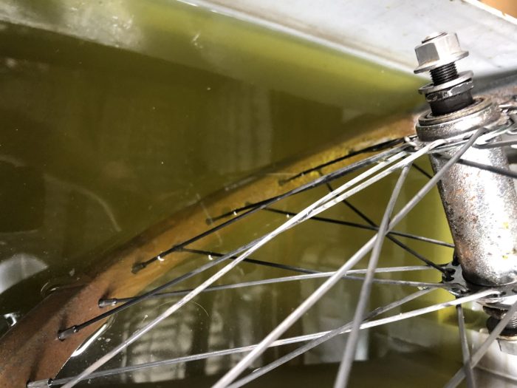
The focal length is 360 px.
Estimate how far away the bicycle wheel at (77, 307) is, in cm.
25.4
